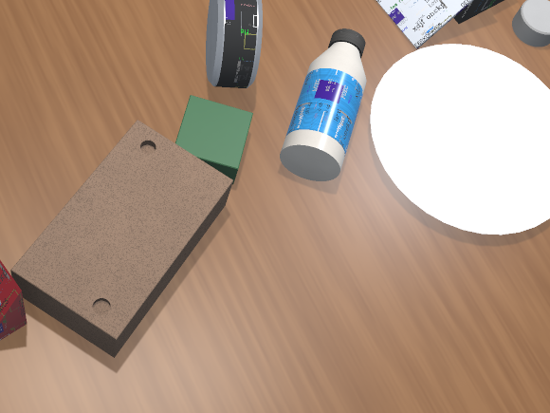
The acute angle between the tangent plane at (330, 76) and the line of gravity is 74 deg.
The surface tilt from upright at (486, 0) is 0 deg.
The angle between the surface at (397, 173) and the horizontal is 14 deg.
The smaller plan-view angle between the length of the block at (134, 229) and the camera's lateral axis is 59 deg.
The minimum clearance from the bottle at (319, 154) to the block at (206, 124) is 3 centimetres.
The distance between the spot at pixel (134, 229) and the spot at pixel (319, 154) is 16 centimetres.
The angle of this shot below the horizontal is 62 deg.
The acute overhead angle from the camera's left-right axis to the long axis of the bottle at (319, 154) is 74 deg.
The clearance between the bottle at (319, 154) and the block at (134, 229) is 5 centimetres.
